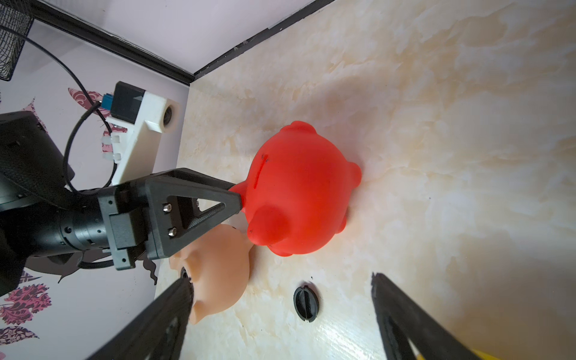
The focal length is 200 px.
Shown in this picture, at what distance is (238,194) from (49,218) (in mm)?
166

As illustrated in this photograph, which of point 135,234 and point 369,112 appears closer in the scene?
point 135,234

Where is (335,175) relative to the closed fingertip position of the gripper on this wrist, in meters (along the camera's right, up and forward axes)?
(0.046, 0.049, 0.074)

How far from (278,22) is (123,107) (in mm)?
338

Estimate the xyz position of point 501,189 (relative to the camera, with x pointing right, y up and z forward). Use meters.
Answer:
(0.164, -0.012, 0.150)

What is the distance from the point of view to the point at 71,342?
537mm

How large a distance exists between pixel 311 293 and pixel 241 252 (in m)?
0.112

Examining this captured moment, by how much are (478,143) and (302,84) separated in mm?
216

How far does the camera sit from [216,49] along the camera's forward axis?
1.701ft

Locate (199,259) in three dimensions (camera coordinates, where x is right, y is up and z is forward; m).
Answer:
(-0.104, -0.104, 0.259)

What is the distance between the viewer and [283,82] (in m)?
0.335

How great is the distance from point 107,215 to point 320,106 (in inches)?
9.92

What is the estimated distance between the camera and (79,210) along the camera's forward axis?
0.181 m

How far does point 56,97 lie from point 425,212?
76.1cm

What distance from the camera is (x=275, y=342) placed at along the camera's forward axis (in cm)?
27.5

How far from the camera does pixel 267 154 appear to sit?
0.585 ft

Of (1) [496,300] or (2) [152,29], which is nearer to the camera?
(1) [496,300]

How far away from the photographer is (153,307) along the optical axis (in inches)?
2.87

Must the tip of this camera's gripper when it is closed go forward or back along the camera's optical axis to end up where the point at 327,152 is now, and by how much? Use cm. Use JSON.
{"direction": "forward", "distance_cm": 7.7}

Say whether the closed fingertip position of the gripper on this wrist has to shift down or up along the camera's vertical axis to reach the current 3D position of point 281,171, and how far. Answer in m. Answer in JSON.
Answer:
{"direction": "up", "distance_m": 0.052}

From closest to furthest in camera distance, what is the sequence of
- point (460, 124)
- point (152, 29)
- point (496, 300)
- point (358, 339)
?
point (496, 300)
point (460, 124)
point (358, 339)
point (152, 29)

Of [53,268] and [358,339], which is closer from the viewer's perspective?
[358,339]

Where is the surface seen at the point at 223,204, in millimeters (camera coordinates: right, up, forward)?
(-56, -28, 197)

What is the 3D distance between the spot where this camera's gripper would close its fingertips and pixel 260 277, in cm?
24.1

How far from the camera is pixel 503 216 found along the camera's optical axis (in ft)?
0.482

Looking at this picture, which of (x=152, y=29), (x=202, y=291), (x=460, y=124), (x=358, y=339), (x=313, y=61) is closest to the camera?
(x=460, y=124)

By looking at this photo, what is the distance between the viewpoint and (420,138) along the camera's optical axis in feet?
0.621
